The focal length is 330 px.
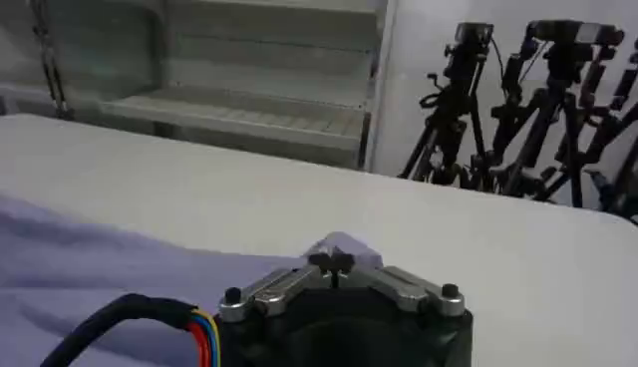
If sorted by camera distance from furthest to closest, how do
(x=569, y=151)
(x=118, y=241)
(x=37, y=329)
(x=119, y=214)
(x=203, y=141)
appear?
(x=203, y=141) → (x=569, y=151) → (x=119, y=214) → (x=118, y=241) → (x=37, y=329)

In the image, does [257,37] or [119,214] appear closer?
[119,214]

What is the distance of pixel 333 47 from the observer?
1.217 metres

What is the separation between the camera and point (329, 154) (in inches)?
52.05

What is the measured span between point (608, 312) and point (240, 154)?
0.550 m

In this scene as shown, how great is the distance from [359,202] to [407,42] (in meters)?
0.895

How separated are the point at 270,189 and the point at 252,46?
3.249ft

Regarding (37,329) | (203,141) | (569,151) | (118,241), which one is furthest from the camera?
(203,141)

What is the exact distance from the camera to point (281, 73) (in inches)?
51.15

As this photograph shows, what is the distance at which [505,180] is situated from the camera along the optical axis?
1018 mm

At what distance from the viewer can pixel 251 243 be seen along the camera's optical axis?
371mm

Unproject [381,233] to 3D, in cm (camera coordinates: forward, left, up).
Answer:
(41.1, -7.2, -5.4)

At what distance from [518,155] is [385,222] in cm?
77.1

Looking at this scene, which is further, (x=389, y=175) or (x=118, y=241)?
(x=389, y=175)

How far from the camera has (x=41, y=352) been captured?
0.764 feet

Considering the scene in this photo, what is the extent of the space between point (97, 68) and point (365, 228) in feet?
3.832

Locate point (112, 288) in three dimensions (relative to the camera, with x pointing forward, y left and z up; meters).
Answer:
(0.288, 0.186, -0.087)

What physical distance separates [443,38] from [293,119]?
59.4 centimetres

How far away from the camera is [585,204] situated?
3.953 ft

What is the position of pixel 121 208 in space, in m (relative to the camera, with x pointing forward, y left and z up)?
(0.414, 0.255, -0.024)

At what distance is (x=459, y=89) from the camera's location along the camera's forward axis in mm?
963

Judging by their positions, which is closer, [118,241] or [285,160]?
[118,241]

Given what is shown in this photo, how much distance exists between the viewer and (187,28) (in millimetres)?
1318
